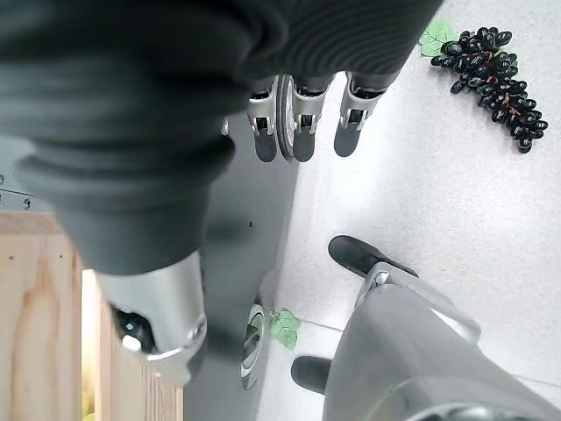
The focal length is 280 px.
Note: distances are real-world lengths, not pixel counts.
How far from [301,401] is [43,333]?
60.4cm

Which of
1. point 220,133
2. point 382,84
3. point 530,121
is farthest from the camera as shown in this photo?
point 530,121

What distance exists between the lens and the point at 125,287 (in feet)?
0.224

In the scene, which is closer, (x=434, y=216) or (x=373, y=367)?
(x=373, y=367)

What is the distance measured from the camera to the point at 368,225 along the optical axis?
0.604 metres

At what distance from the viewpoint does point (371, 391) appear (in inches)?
5.68

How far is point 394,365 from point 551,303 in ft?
1.990

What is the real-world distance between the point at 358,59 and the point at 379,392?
0.147 metres

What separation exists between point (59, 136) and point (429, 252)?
2.138 ft

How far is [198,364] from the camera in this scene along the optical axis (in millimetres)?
96

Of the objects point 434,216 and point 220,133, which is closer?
point 220,133

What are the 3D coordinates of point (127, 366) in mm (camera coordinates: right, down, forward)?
(-77, 79, 153)

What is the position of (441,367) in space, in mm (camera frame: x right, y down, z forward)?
(88, 73, 141)

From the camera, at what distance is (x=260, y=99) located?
142 millimetres

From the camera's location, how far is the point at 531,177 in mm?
532

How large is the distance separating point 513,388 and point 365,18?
16.2cm

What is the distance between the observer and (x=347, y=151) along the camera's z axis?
174 mm

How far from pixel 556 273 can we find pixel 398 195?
0.321m

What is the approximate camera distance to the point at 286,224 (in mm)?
603

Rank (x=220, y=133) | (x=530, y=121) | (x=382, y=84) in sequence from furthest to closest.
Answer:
(x=530, y=121) > (x=382, y=84) > (x=220, y=133)

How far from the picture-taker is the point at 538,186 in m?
0.529

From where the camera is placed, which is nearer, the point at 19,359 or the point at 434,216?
the point at 19,359

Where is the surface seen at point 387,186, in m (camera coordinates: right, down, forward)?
(0.259, -0.081, 0.596)
